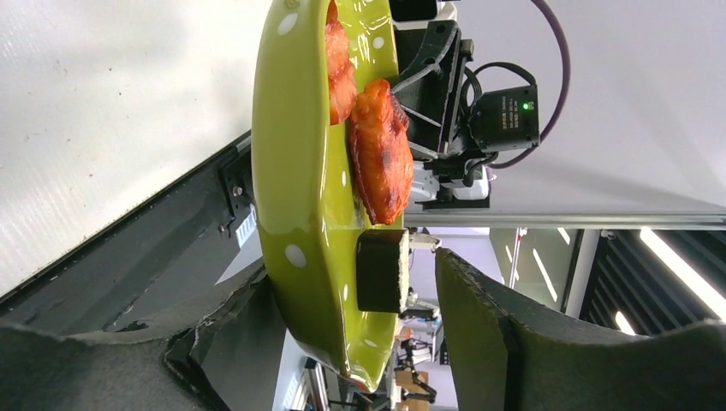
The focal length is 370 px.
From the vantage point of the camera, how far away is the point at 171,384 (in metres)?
0.06

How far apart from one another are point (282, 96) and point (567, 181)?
84.7 centimetres

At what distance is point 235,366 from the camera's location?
0.276 ft

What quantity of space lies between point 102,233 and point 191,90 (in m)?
0.18

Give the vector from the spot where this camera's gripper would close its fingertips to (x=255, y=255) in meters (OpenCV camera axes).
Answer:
(-0.165, 0.050, 0.400)

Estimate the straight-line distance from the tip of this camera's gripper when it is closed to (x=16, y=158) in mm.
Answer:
233

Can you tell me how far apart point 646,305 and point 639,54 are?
345.1 cm

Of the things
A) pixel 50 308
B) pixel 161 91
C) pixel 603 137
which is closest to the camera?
pixel 50 308

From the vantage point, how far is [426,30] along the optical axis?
0.28 metres

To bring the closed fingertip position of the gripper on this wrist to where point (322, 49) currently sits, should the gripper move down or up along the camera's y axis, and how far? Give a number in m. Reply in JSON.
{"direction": "up", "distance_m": 0.058}

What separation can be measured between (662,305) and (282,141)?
3.94m

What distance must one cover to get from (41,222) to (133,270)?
0.301ft

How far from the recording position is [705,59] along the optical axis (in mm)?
672

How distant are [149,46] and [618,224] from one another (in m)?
0.93

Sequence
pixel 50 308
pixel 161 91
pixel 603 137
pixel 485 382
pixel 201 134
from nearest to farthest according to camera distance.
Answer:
pixel 485 382 < pixel 50 308 < pixel 161 91 < pixel 201 134 < pixel 603 137

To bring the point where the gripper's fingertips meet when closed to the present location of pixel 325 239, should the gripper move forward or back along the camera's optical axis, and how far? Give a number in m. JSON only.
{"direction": "back", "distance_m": 0.056}

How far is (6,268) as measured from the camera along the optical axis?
220 millimetres

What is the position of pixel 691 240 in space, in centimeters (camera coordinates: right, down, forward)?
(235.9, 22.5, 267.1)

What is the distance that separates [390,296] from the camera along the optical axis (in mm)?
135

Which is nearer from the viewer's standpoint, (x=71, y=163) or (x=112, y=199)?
(x=71, y=163)

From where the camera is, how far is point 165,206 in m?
0.36

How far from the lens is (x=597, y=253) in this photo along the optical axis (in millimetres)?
3921

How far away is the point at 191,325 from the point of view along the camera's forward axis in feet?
0.23

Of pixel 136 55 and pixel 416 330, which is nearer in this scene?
pixel 136 55

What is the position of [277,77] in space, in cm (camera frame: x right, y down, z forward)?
(-2.3, -3.3, 9.3)

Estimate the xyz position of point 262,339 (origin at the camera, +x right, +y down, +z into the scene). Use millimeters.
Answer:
(-30, 37, 105)

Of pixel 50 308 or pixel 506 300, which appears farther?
pixel 50 308
